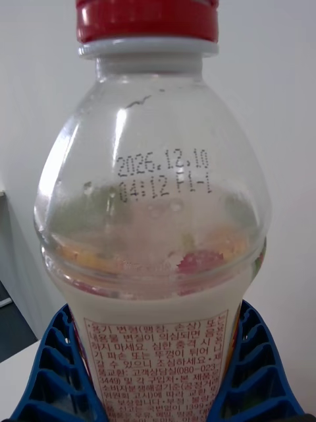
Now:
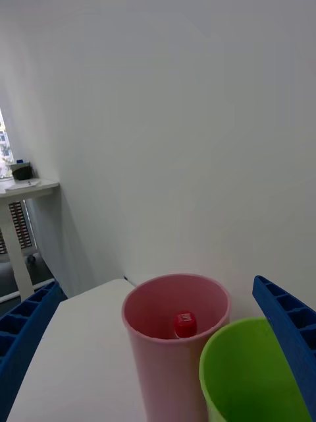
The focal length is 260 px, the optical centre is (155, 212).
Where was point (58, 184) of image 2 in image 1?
[4, 194]
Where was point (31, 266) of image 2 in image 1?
out of view
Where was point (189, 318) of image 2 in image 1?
out of view
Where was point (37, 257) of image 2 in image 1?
out of view
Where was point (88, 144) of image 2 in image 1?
[33, 143]
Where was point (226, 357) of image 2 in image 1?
out of view
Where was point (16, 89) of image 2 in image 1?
out of view
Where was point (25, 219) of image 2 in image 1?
out of view
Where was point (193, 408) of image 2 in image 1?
out of view
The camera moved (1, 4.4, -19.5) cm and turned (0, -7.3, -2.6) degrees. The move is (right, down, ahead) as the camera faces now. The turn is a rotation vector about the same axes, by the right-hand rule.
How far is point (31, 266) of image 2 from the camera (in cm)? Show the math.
Match in image 1: out of view, so can't triangulate
Estimated depth ≈ 303.3 cm
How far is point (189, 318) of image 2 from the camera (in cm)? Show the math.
Match in image 1: out of view, so can't triangulate
Estimated depth ≈ 39.5 cm
